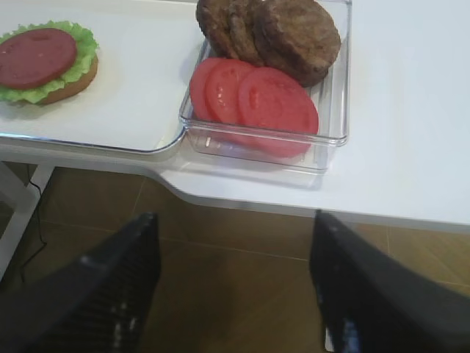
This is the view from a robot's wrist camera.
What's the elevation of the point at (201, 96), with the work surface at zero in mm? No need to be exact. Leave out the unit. 50
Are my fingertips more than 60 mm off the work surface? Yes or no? Yes
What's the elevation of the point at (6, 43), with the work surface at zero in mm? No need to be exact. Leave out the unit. 29
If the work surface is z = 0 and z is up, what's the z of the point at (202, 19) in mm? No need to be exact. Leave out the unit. 66
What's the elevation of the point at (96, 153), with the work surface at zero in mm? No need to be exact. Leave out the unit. 18
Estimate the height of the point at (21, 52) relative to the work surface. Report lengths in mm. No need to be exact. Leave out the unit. 30
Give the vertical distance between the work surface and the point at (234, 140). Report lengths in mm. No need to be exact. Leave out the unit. 30
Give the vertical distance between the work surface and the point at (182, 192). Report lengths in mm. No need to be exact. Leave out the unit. 0
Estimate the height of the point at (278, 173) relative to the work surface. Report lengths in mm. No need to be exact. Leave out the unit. 0
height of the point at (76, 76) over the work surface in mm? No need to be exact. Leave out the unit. 24
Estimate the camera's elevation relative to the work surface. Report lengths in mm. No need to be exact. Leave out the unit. 263
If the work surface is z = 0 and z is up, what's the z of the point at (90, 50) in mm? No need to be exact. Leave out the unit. 25
